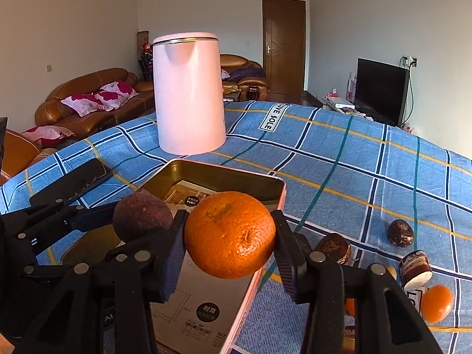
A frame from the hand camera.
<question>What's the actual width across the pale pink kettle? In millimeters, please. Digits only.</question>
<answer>123</answer>
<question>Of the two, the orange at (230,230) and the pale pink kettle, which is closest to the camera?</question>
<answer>orange</answer>
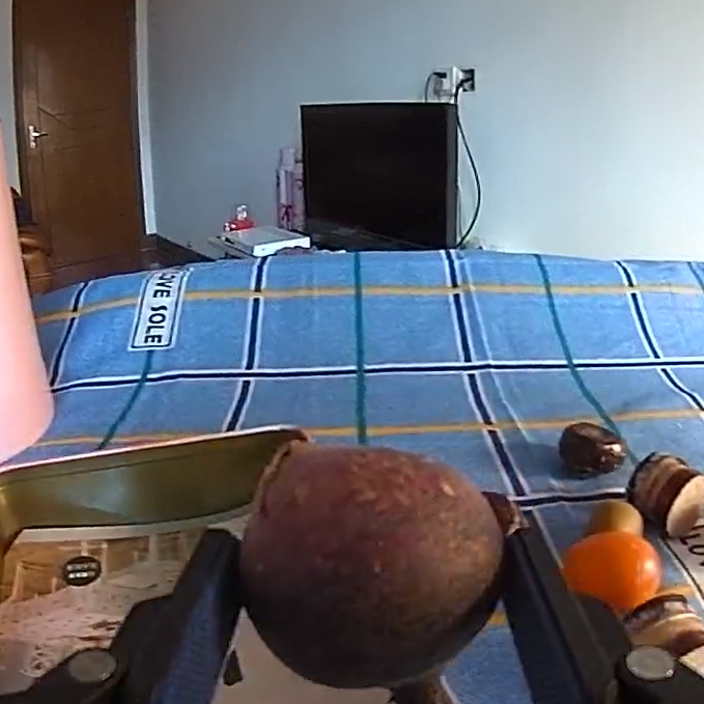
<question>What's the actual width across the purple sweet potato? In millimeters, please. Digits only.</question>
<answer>43</answer>
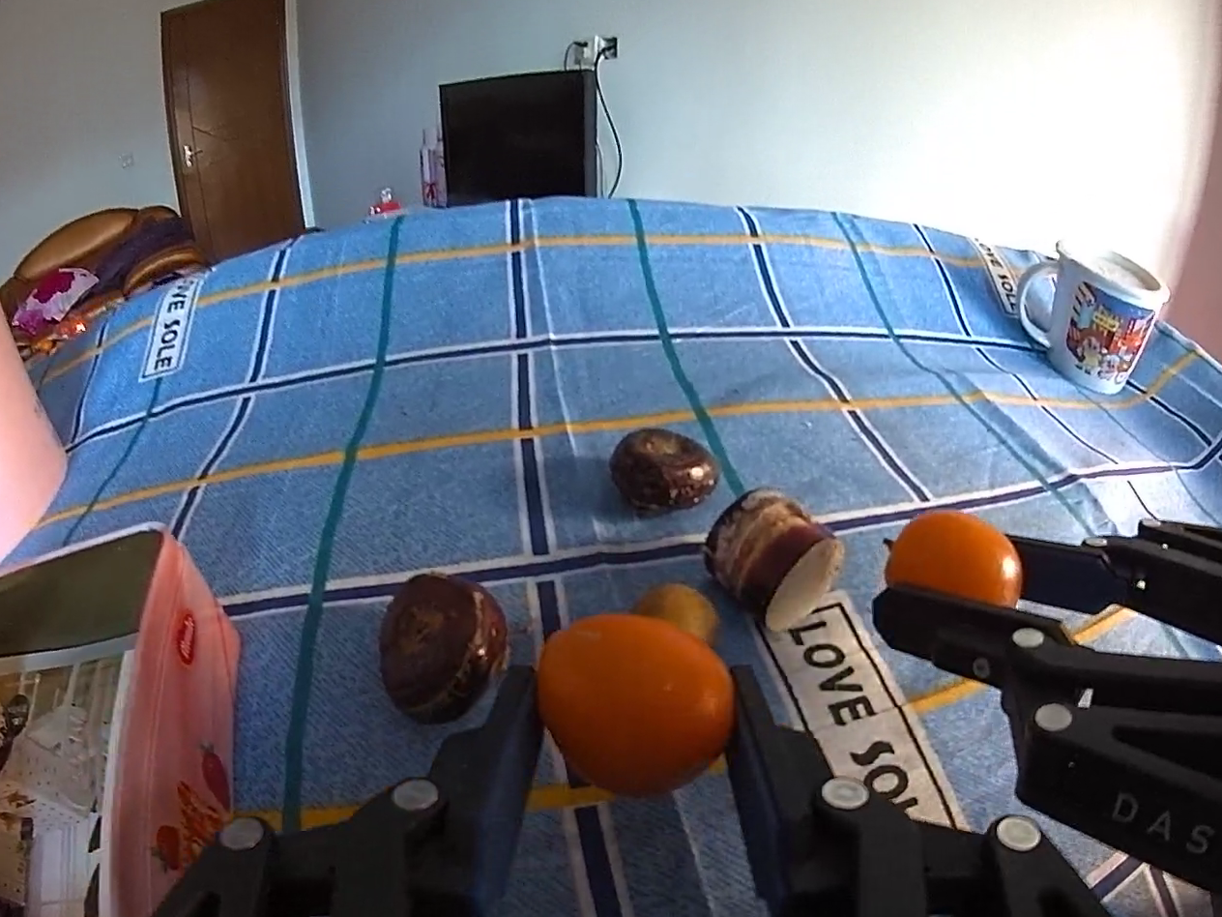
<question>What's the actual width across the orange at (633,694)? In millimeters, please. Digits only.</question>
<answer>36</answer>
